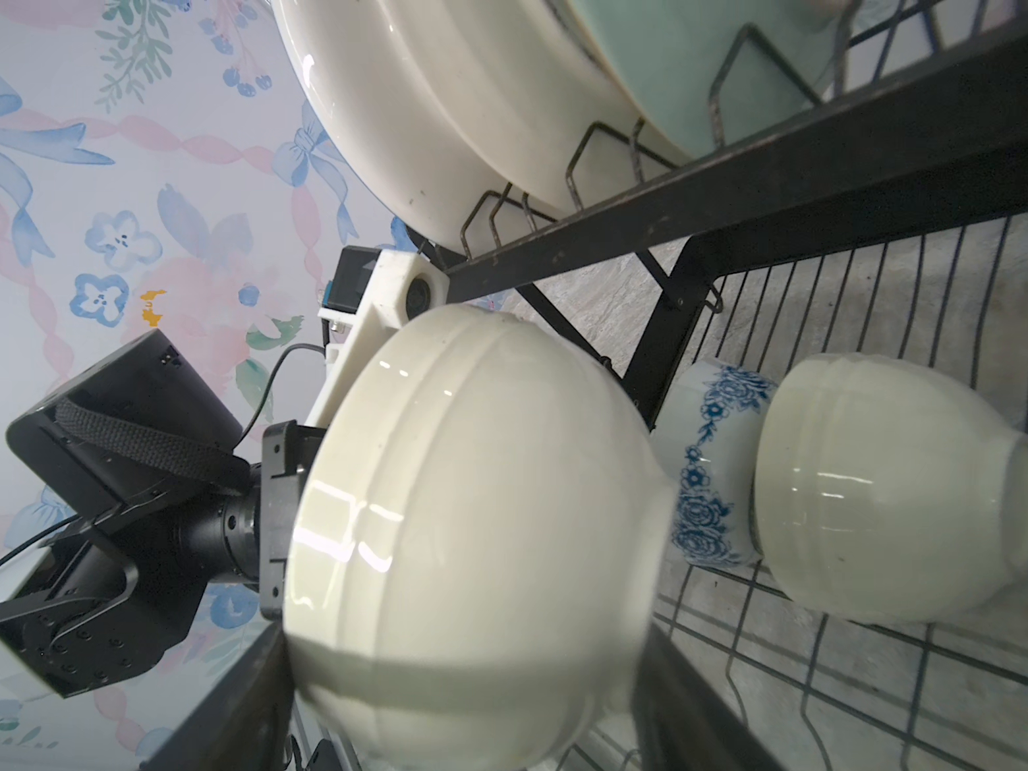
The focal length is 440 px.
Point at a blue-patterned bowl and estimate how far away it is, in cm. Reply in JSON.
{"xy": [712, 416], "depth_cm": 22.0}
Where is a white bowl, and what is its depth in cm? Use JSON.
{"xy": [900, 482], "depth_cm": 15.1}
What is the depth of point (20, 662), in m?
0.208
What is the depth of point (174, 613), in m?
0.213
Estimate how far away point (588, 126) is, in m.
0.146
